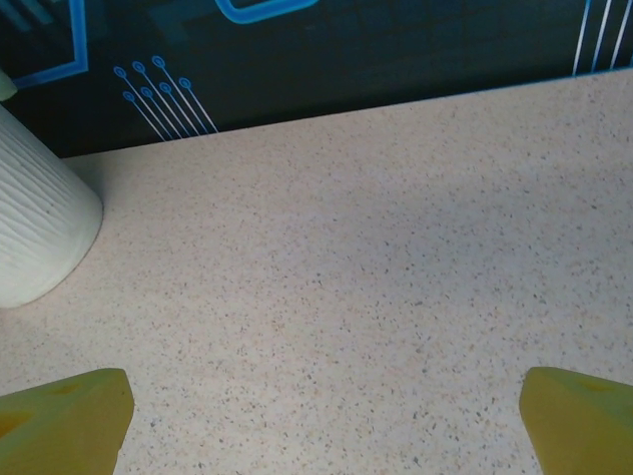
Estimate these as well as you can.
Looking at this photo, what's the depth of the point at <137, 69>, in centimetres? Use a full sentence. The estimated depth of the point at <137, 69> from the camera is 56.7 cm.
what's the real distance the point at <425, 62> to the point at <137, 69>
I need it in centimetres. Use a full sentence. As the crow flies, the point at <425, 62> to the point at <137, 69> is 40.3 cm.
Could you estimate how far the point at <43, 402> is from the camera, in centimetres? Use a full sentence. Seen from the camera, the point at <43, 402> lies at a depth of 7.3 cm.
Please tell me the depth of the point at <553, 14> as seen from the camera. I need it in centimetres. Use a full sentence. The camera's distance to the point at <553, 14> comes out to 41.0 cm.
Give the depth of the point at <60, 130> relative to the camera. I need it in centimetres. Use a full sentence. The scene depth at the point at <60, 130> is 70.8 cm.
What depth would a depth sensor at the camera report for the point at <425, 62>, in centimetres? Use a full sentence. Measured from the camera, the point at <425, 62> is 48.2 cm away.
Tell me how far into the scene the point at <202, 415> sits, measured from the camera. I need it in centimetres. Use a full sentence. The depth of the point at <202, 415> is 36.9 cm.
